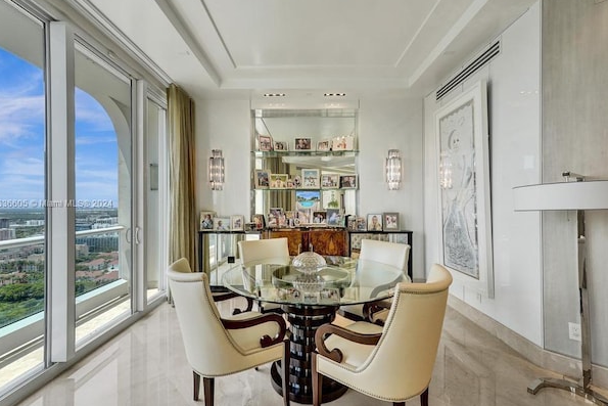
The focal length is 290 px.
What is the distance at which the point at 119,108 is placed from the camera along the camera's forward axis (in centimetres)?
329

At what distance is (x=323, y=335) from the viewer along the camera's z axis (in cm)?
169

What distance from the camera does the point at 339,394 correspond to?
2.00m

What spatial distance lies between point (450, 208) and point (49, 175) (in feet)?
13.2

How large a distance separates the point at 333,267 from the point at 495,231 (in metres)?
1.69

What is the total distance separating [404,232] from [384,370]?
3.11 metres

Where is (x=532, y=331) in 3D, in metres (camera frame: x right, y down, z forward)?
(1.92, 1.08, 2.44)

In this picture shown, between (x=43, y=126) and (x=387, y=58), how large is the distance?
353cm

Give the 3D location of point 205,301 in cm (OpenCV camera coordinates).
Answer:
(-53, 53, 159)

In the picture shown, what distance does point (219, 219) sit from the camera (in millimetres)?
4472

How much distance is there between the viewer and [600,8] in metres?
2.10

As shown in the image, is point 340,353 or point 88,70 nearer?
point 340,353

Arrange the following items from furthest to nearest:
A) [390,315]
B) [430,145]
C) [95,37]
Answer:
[430,145]
[95,37]
[390,315]

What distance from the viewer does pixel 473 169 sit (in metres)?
3.13

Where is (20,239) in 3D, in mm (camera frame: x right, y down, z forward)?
(-2058, 269, 2149)

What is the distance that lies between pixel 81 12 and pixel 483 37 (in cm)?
366

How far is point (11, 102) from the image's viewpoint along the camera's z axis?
2.10 m

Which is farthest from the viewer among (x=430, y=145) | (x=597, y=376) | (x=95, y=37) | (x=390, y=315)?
(x=430, y=145)

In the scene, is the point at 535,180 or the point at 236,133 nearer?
the point at 535,180

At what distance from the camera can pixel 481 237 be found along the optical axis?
2.97 metres

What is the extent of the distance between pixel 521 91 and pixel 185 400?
11.9ft

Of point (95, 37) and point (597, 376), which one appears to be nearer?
point (597, 376)

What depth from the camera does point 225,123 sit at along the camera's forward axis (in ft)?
15.0
